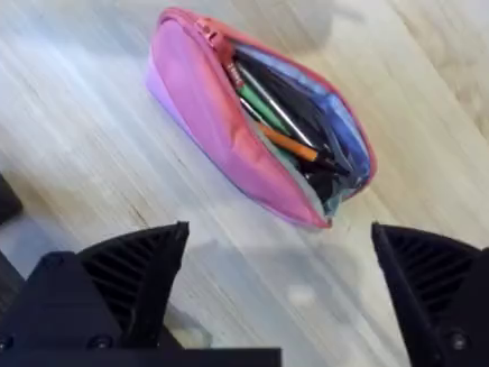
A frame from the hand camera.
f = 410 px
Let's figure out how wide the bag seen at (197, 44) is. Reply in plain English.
Approximately 0.109m.
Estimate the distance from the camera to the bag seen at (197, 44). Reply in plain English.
Depth: 0.311m.
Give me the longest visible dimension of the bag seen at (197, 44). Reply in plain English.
It measures roughly 0.226m.
